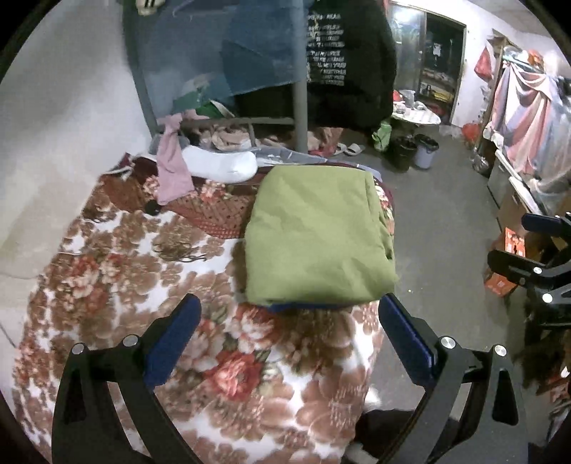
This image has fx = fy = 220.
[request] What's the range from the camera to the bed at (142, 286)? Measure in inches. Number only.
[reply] 21.9
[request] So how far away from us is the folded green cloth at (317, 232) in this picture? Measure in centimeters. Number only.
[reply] 45.5
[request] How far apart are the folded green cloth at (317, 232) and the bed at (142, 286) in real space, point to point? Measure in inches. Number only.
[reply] 21.5
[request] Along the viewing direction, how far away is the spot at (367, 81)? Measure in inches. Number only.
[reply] 22.3
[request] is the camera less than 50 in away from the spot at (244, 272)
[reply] Yes
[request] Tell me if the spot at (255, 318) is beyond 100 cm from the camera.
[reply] No
